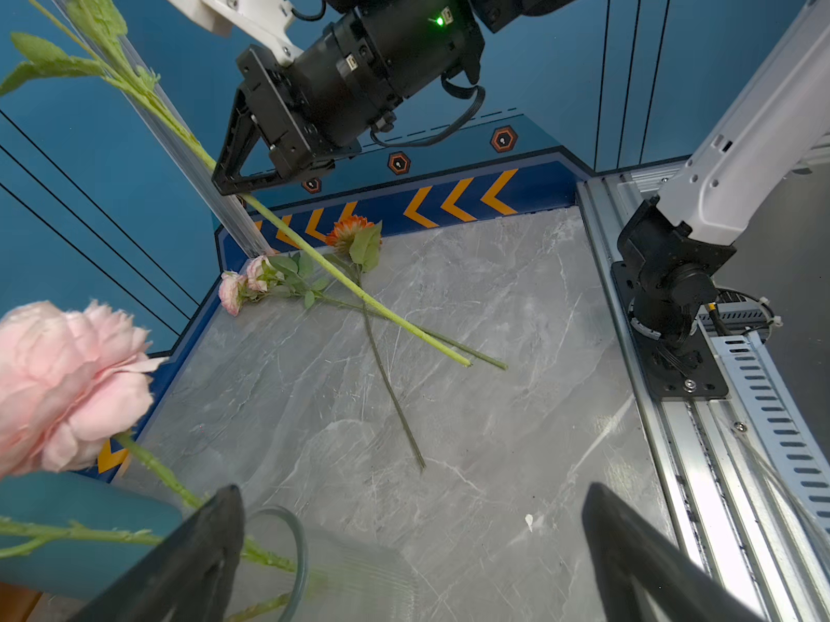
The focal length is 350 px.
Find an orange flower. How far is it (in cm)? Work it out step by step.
Location: (345, 229)
Edges: (333, 246), (362, 217)
Apparent size = √((362 - 333)² + (246 - 217)²) = 41 px
Actual size ≈ 7.7 cm
Depth = focal length × actual size / apparent size = 350 × 7.7 / 41 = 65.7 cm
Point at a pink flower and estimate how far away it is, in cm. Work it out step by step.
Location: (38, 387)
Edges: (22, 306), (57, 471)
Apparent size = √((57 - 22)² + (471 - 306)²) = 169 px
Actual size ≈ 6.4 cm
Depth = focal length × actual size / apparent size = 350 × 6.4 / 169 = 13.3 cm
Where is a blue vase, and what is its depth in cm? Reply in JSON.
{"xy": [72, 568], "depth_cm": 33.4}
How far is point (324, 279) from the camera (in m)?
0.66
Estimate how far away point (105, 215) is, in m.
0.57
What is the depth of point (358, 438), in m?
0.45
